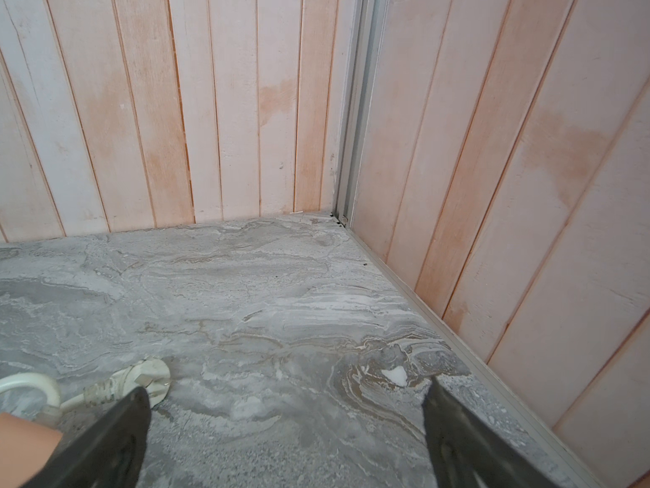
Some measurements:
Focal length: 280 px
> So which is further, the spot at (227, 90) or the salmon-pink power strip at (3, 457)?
The spot at (227, 90)
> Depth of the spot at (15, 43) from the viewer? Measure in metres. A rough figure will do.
About 0.30 metres
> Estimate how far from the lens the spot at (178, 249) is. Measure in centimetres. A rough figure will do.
About 38 centimetres
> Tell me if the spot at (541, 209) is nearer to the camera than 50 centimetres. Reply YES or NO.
YES
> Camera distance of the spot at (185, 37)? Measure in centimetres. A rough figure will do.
About 37 centimetres
